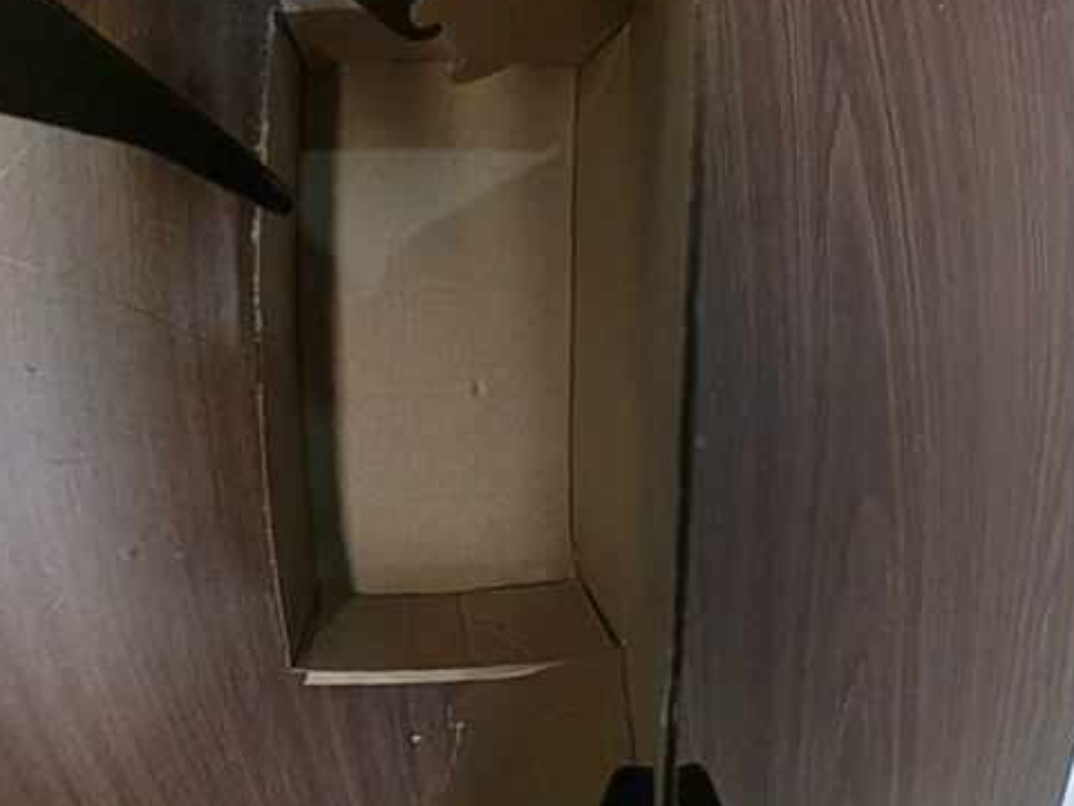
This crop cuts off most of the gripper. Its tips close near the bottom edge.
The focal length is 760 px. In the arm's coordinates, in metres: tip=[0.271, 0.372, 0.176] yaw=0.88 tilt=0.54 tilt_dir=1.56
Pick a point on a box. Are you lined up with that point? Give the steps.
Box: pixel (473, 287)
Where the gripper would land: (451, 531)
Offset right in the image: about 0.009 m
Offset up in the image: about 0.077 m
Image right, in the arm's axes = (cos(yaw), sin(yaw)) = (cos(0.88), sin(0.88)) = (0.637, 0.771)
Image up, in the arm's axes = (-sin(yaw), cos(yaw)) = (-0.771, 0.637)
Move = offset right * image right + offset up * image up = 0.009 * (0.637, 0.771) + 0.077 * (-0.771, 0.637) = (-0.054, 0.056) m
New position = tip + move = (0.271, 0.372) + (-0.054, 0.056) = (0.217, 0.428) m
Length of the move = sqrt((-0.054)^2 + 0.056^2) = 0.078 m
Lined up (within 0.02 m)? 0.078 >= 0.02, so no
